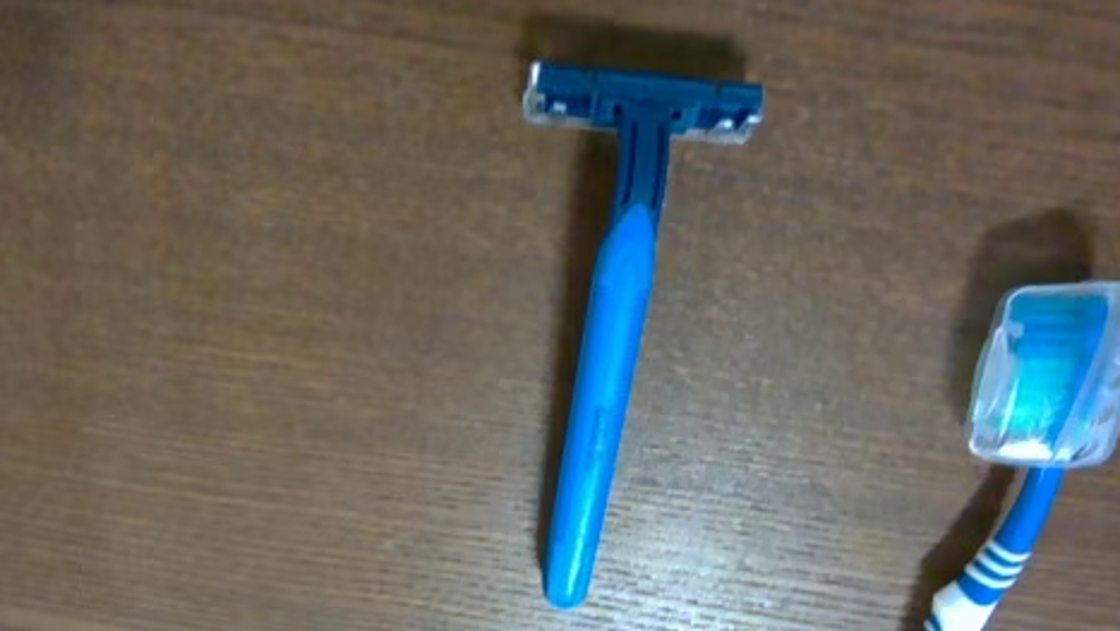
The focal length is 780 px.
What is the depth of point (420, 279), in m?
0.164
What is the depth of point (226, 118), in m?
0.154
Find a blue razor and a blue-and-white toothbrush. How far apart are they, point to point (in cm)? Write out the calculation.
Blue razor: pixel (655, 109), depth: about 14.0 cm
Blue-and-white toothbrush: pixel (1061, 363), depth: about 15.1 cm
Offset across the image: about 9.4 cm
Depth offset = 15.1 - 14.0 = 1.1 cm
Distance = sqrt(offset across the image^2 + depth offset^2) = sqrt(9.4^2 + 1.1^2) = 9.5 cm
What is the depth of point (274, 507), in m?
0.184
